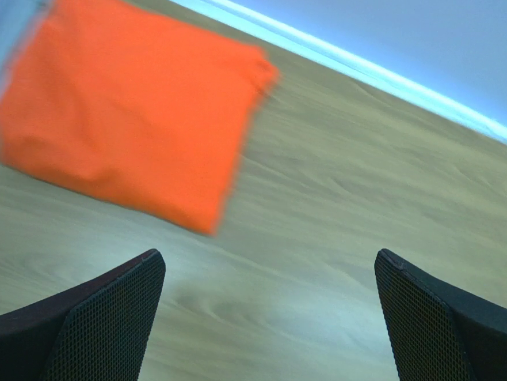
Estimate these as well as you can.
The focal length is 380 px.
- Where does the orange t-shirt at x=130, y=121 sit laterally compared with the fingertips? A rough figure will do.
- 15 cm to the left
- how far forward along the gripper's axis is the orange t-shirt at x=130, y=121 relative to the finger tips
A rough figure will do.
- about 22 cm
